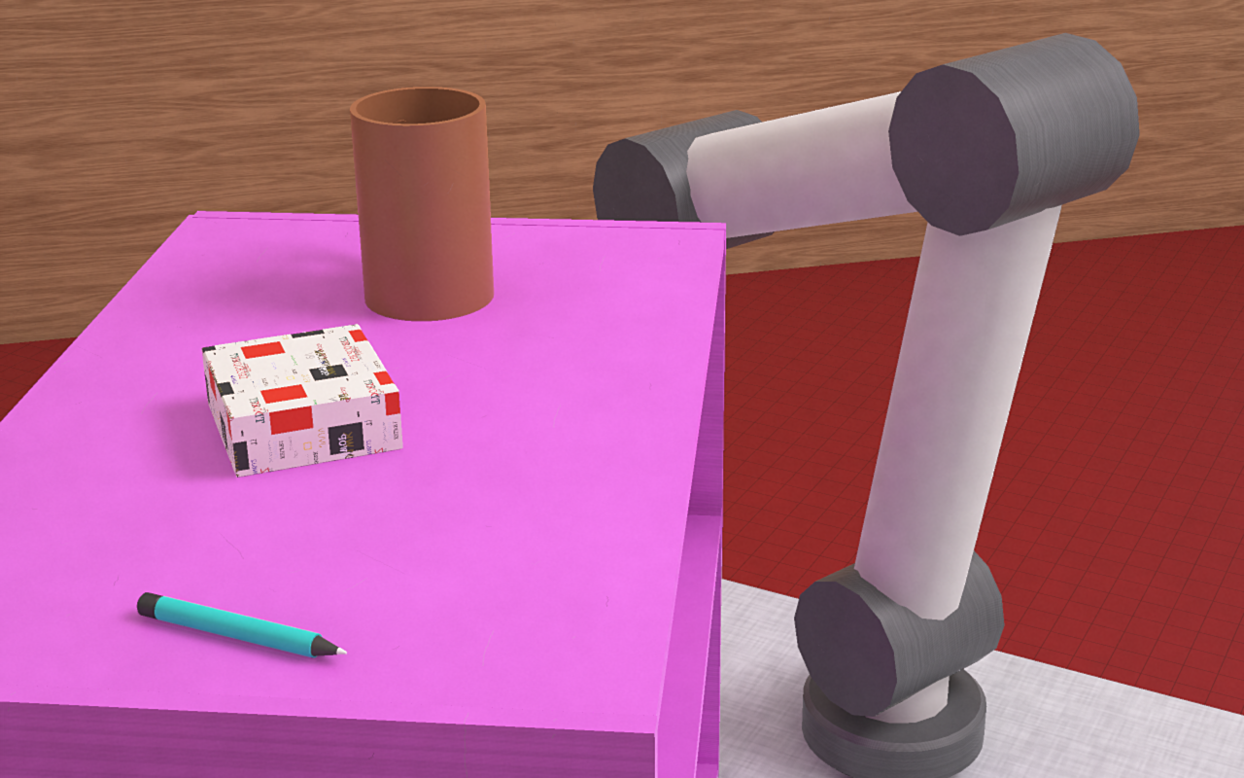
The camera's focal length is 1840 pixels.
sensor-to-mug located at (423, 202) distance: 0.926 m
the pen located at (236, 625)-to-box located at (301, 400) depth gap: 0.122 m
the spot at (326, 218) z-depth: 1.096 m
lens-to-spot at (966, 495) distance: 1.145 m
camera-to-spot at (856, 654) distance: 1.206 m
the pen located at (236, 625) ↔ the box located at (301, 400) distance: 0.147 m
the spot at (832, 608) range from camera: 1.213 m
